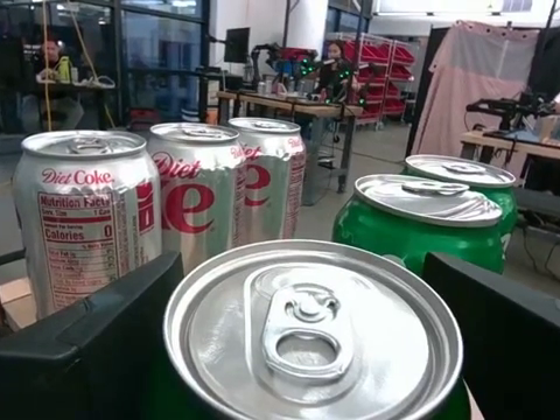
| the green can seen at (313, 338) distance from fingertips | 1.3 inches |
